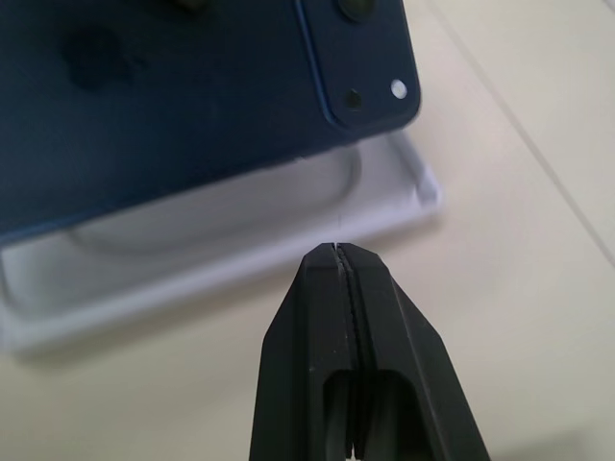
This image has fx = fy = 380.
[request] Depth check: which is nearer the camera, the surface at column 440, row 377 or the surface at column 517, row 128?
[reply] the surface at column 440, row 377
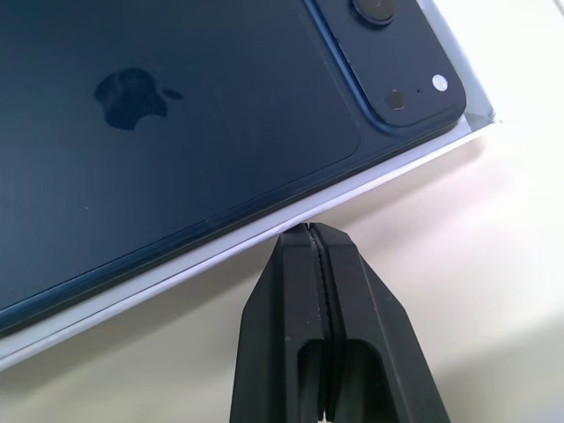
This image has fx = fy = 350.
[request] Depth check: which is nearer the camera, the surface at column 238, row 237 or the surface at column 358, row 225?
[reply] the surface at column 238, row 237
